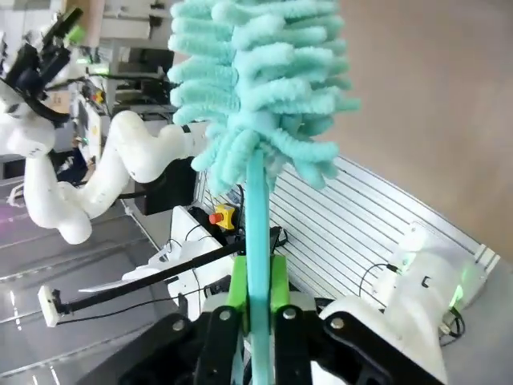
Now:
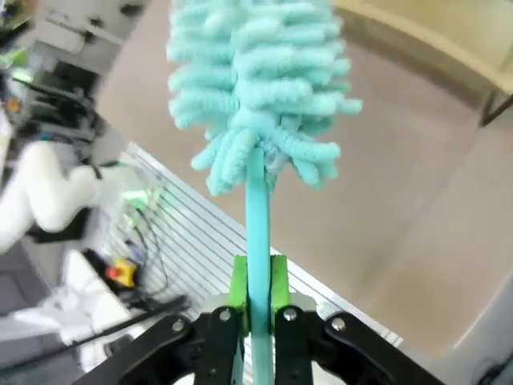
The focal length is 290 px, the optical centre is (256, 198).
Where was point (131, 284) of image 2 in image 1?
[231, 226]
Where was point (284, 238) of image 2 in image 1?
[361, 148]
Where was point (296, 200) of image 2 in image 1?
[366, 107]
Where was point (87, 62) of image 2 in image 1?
[160, 43]
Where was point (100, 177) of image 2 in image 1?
[189, 131]
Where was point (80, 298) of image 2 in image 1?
[183, 248]
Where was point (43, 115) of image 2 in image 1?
[130, 99]
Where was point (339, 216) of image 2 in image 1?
[409, 116]
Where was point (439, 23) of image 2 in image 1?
out of view
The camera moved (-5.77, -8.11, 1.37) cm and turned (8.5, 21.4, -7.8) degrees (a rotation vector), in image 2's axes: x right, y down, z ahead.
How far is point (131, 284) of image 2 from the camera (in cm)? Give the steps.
In image 1: (231, 226)
Lens distortion: too large to triangulate
Depth ≈ 92.6 cm
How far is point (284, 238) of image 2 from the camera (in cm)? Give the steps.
In image 1: (361, 148)
Lens distortion: too large to triangulate
Depth ≈ 58.4 cm
